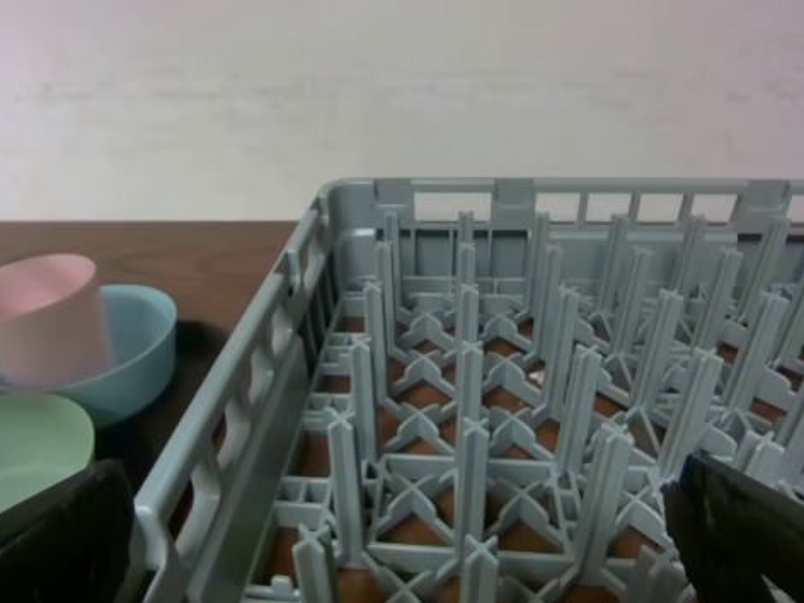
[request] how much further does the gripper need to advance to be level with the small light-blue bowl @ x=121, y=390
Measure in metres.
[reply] It's 0.211 metres.
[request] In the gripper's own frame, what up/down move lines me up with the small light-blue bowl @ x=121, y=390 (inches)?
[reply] Shift 4.6 inches down.
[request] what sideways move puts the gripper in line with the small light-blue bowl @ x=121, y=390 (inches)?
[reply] Just about 6.6 inches to the left.
